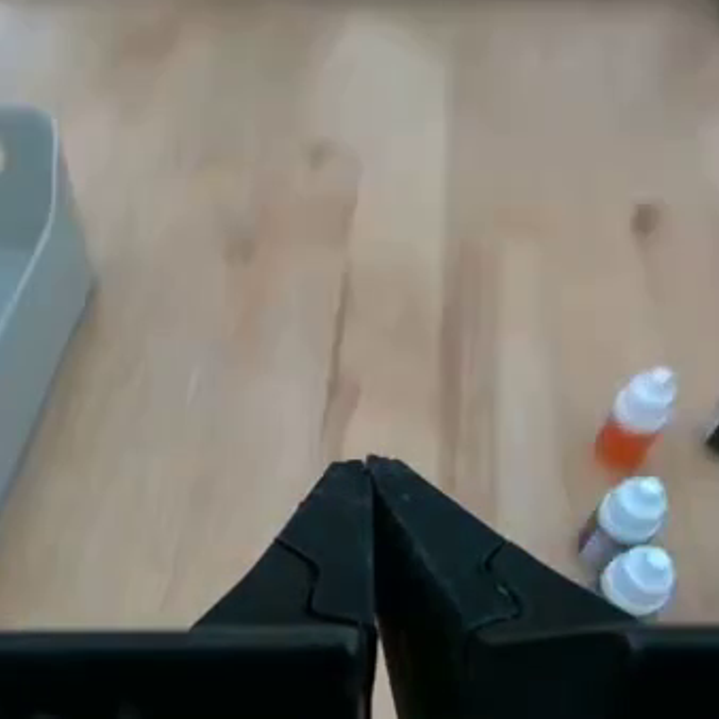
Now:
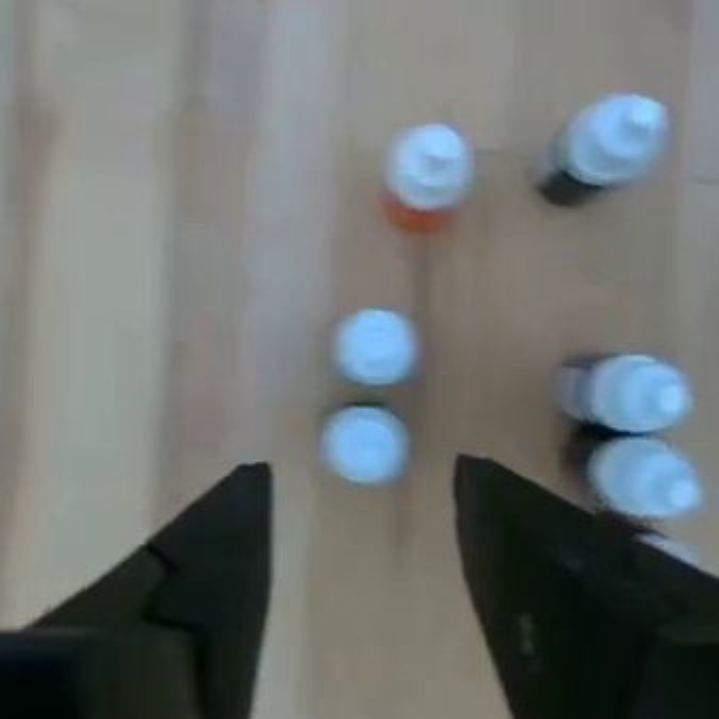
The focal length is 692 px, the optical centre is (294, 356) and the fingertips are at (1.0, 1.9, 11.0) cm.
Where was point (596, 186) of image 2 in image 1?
out of view
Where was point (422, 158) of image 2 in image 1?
[648, 384]
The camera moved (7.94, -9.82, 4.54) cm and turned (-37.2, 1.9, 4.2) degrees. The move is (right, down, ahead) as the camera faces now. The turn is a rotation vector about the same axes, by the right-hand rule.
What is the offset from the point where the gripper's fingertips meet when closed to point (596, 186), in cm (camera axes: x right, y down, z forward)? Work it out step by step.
In image 1: out of view, so can't triangulate
Depth by eye ≈ 16.2 cm
Right of the camera = (x − centre x) × depth / focal length = (596 − 294) × 16.2 / 692 = 7.1 cm
Down from the camera = (y − centre y) × depth / focal length = (186 − 356) × 16.2 / 692 = -4.0 cm
Offset = (right, down, depth) − fingertips = (7.1, -4.0, 16.2) − (1.0, 1.9, 11.0) = (6.1, -5.9, 5.2) cm
If I closed now, would that point be between the fingertips? no
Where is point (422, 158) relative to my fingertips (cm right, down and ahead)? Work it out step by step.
In image 1: (648, 384)
Lens distortion: small
With the camera's turn undone = (648, 384) rotated by (37.2, -1.9, -4.2) degrees = (679, -157)
Disparity in y = -157 − 158 = -315 px
Pixels from centre = -157 − 356 = -513 px
Depth = (focal length × move down − pixels from centre × move ahead) / disparity = (692 × (-9.82) − (-513) × 4.54) / (-315) = (-6795.44 − (-2329.02)) / (-315) = -4466.42 / (-315) = 14.2 cm
Right of the camera = (x − centre x) × depth / focal length = (422 − 294) × 14.2 / 692 = 2.6 cm
Down from the camera = (y − centre y) × depth / focal length = (158 − 356) × 14.2 / 692 = -4.1 cm
Offset = (right, down, depth) − fingertips = (2.6, -4.1, 14.2) − (1.0, 1.9, 11.0) = (1.6, -6.0, 3.2) cm
If I closed now, would that point be between the fingertips? no
